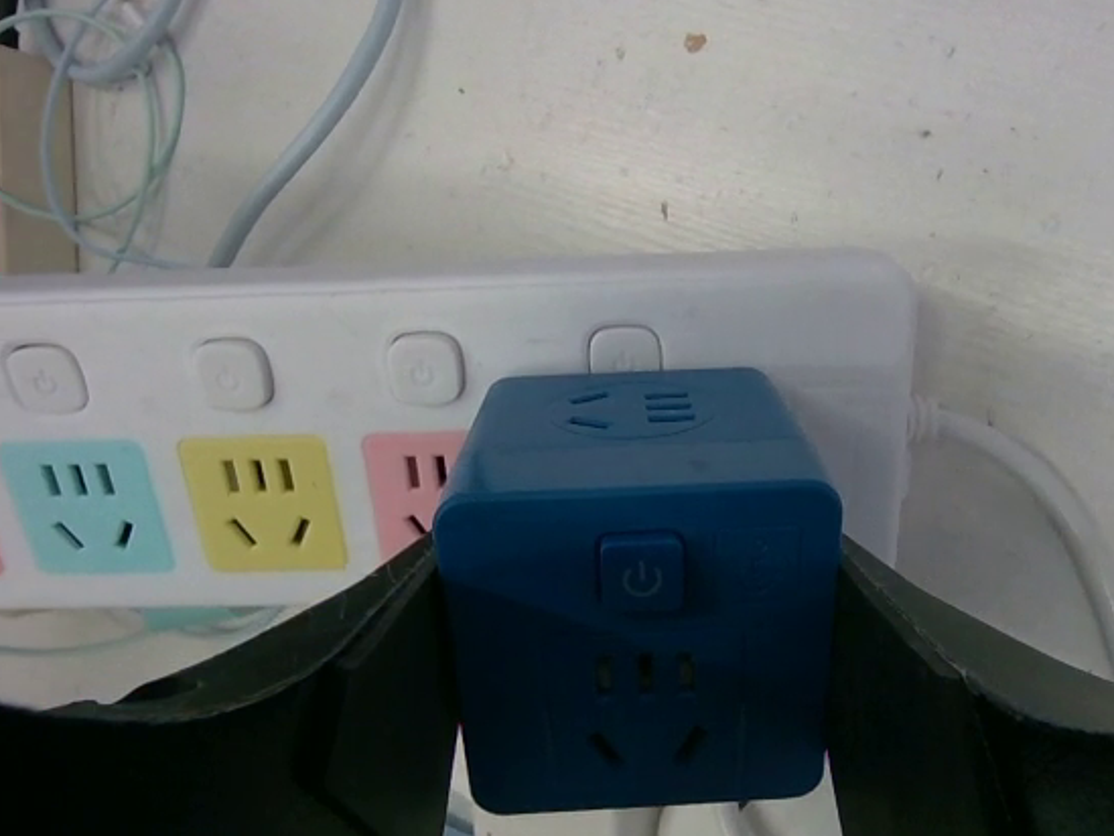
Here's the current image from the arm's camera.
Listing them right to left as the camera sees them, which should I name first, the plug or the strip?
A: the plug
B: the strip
A
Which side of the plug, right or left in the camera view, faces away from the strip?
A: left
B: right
B
